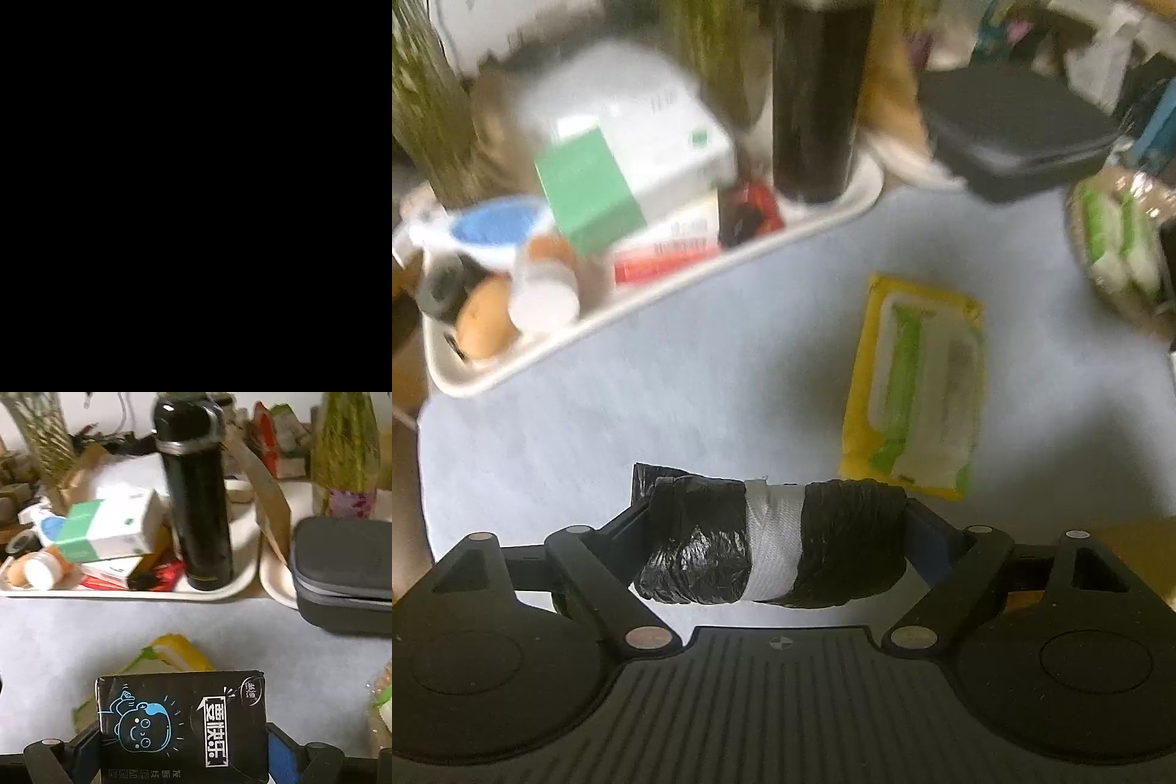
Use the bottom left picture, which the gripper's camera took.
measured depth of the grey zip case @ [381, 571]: 31.1 centimetres.
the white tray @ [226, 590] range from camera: 41.6 centimetres.
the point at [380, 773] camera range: 6.6 centimetres.
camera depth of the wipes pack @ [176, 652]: 33.3 centimetres.
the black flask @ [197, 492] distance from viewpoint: 35.0 centimetres.
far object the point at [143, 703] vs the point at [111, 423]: The point at [111, 423].
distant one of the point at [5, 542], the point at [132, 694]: The point at [5, 542].
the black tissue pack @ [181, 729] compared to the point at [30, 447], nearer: The black tissue pack @ [181, 729].
